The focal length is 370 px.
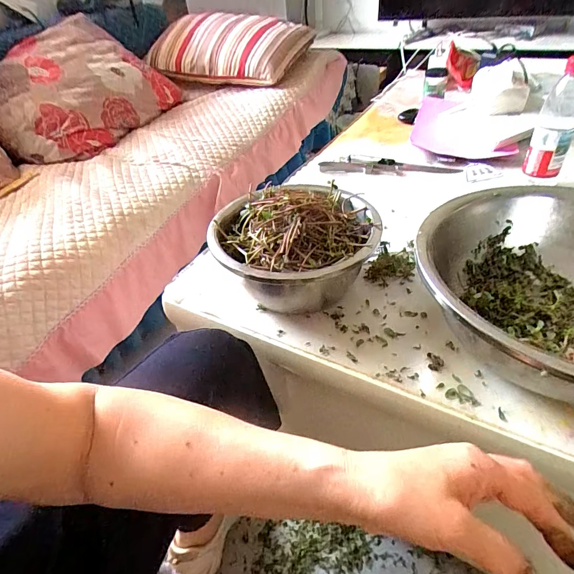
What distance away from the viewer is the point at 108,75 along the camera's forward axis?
4.209 feet

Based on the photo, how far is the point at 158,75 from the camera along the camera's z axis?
4.817 ft

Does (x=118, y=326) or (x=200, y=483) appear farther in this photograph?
(x=118, y=326)

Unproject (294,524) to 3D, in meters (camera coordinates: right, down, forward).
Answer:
(0.015, 0.461, 0.718)

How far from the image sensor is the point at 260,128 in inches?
51.23

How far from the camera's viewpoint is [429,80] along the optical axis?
108.5 cm

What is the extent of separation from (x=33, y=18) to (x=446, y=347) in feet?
5.88

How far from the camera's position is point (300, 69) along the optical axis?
1416 mm

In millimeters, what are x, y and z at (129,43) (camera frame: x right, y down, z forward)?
(-770, -1189, 1806)

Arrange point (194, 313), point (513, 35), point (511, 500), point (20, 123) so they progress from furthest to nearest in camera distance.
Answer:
1. point (513, 35)
2. point (20, 123)
3. point (194, 313)
4. point (511, 500)

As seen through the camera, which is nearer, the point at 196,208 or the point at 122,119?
the point at 196,208

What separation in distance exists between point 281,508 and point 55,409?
0.565 ft

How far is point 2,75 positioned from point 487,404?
157.6 centimetres

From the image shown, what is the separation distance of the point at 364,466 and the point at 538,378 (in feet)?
0.80

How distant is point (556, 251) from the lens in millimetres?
529

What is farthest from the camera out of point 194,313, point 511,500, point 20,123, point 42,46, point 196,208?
point 42,46

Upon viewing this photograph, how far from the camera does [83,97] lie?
1.15 meters

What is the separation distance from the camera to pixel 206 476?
10.40 inches

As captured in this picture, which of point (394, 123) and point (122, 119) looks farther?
point (122, 119)

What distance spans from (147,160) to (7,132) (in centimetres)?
47.7

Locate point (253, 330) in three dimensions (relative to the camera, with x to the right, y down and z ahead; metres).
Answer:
(-0.047, 0.061, 0.514)

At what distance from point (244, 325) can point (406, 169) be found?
0.58 m

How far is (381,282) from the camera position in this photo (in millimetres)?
563
